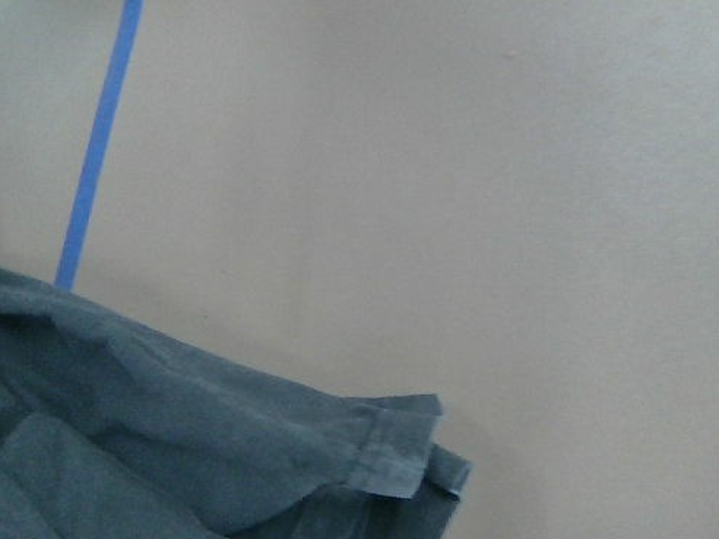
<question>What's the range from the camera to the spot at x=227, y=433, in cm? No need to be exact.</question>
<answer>25</answer>
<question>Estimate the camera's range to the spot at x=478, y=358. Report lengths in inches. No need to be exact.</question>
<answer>11</answer>
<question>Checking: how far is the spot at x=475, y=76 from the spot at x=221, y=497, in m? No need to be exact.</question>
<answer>0.20</answer>
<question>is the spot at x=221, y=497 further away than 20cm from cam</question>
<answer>Yes.</answer>
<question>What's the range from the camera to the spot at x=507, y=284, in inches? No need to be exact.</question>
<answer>11</answer>
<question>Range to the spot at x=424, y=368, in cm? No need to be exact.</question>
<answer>28</answer>
